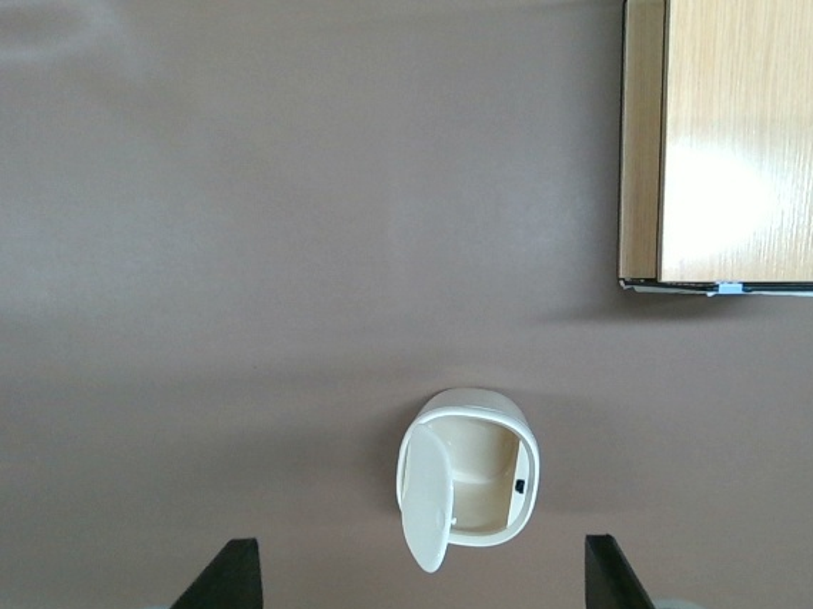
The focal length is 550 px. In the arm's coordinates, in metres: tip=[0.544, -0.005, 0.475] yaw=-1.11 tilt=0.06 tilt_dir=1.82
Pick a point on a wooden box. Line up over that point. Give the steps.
Wooden box: pixel (749, 144)
Spot straight below the gripper: (482, 340)
Error right in the picture ≈ 0.229 m
Error up in the picture ≈ 0.178 m
Picture right, in the arm's axes = (cos(yaw), sin(yaw)) = (cos(-1.11), sin(-1.11)) = (0.445, -0.896)
Picture up, in the arm's axes = (-sin(yaw), cos(yaw)) = (0.896, 0.445)
Move = error right × picture right + error up × picture up = 0.229 × (0.445, -0.896) + 0.178 × (0.896, 0.445) = (0.261, -0.126) m
New position = tip + move = (0.544, -0.005) + (0.261, -0.126) = (0.805, -0.131) m
Length of the move = √(0.261² + (-0.126)²) = 0.290 m
Lined up before the move (within 0.02 m)? 0.290 ≥ 0.02, so no
